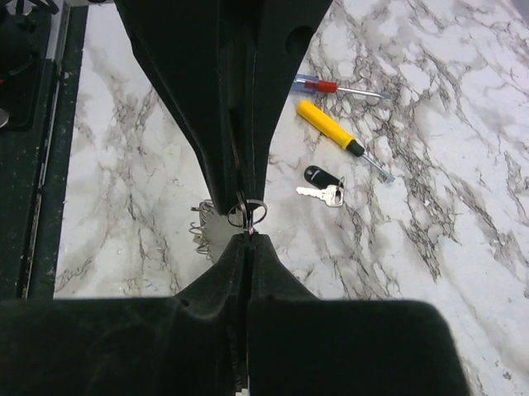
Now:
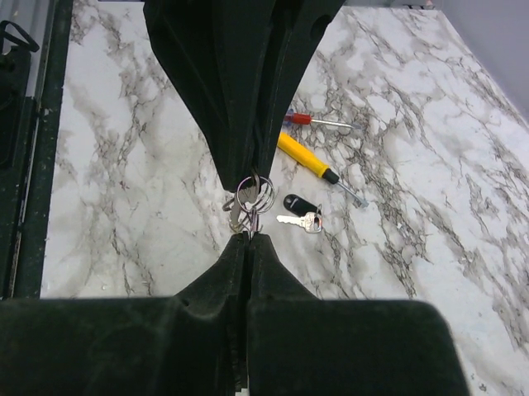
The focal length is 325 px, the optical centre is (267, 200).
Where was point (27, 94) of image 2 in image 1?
[47, 56]
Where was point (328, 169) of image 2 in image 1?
[353, 141]
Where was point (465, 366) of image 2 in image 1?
[490, 353]
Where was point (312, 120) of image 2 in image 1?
[339, 88]
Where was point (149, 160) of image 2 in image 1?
[167, 126]
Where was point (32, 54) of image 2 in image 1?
[52, 15]
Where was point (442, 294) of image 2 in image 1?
[469, 277]
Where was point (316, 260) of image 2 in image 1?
[336, 235]
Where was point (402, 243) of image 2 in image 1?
[428, 222]
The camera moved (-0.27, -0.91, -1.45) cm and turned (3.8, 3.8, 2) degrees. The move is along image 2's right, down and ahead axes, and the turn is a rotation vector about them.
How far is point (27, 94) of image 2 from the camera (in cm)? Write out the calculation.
In image 1: (47, 56)
Lens distortion: small
Without the rotation = (47, 56) rotated by (-3.8, -3.8, -2) degrees = (16, 83)
Shift in x = 16 - 27 = -11 px
Pixels from centre = 16 - 267 = -251 px
Depth = (focal length · move right - pixels from centre · move ahead) / shift = (325 · (-0.27) - (-251) · (-1.45)) / (-11) = (-87.75 - 363.95) / (-11) = -451.7 / (-11) = 41.1 cm
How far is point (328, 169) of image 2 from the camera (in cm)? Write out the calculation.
In image 1: (353, 141)
Lens distortion: small
Without the rotation = (353, 141) rotated by (-3.8, -3.8, -2) degrees = (328, 161)
Shift in y = 161 - 169 = -8 px, too small to triangulate
Depth ≈ 40.8 cm
